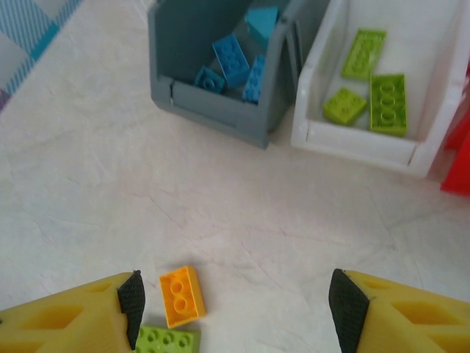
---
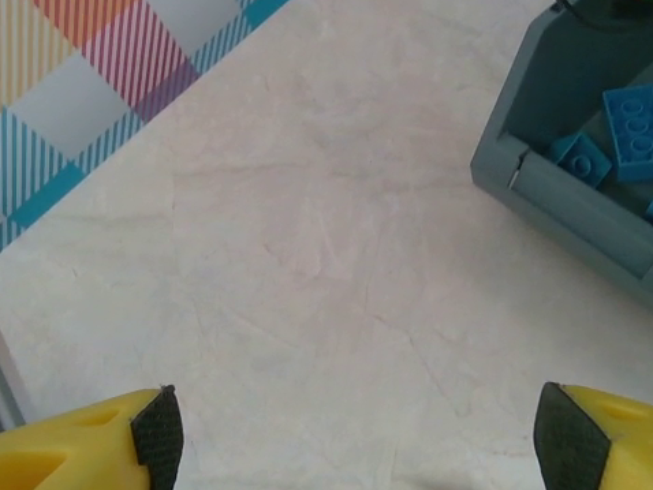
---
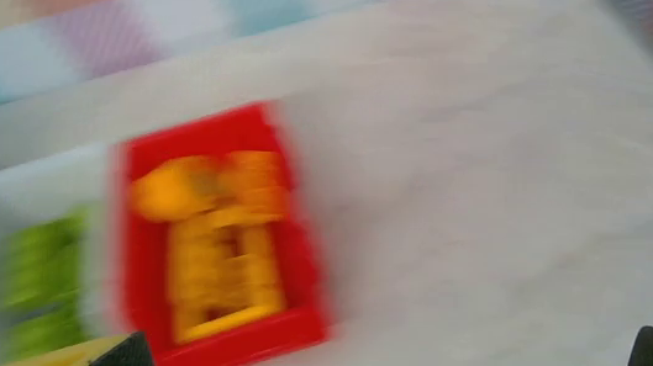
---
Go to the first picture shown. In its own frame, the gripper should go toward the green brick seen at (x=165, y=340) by 62 millimeters to the left and 177 millimeters down.
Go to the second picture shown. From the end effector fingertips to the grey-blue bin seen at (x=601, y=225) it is 236 millimeters.
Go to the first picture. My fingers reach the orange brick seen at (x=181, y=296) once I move 49 millimeters to the left, 146 millimeters down and 124 millimeters forward.
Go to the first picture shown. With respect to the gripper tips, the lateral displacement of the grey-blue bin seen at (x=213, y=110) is 22 millimeters to the left.
